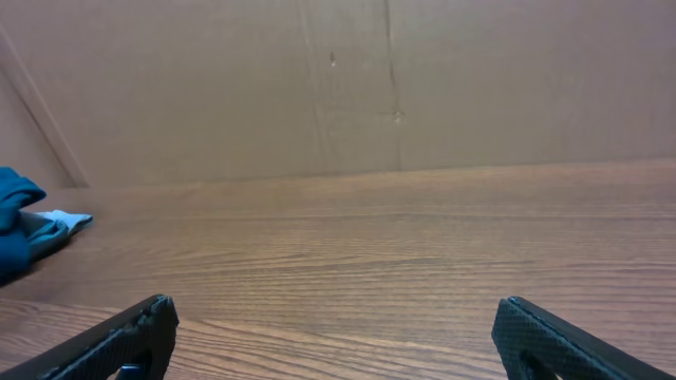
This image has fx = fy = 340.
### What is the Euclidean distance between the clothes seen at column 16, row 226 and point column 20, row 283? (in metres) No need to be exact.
0.09 m

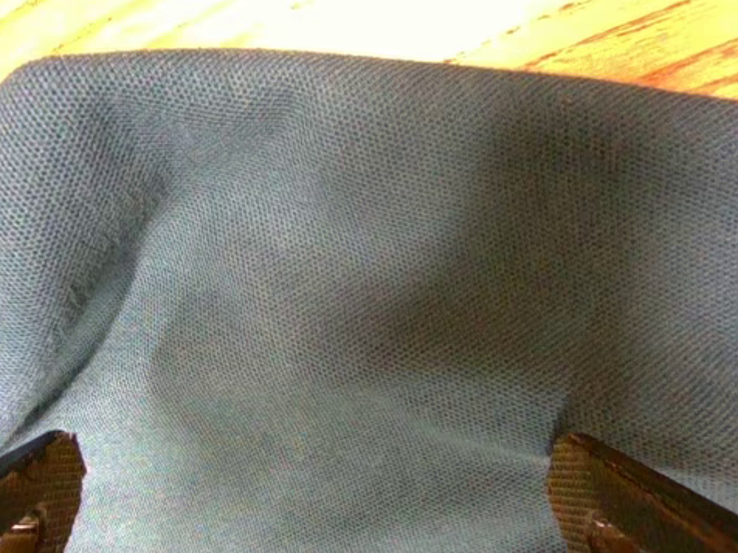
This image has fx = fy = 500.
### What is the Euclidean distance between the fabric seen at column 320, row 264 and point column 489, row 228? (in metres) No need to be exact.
0.03 m

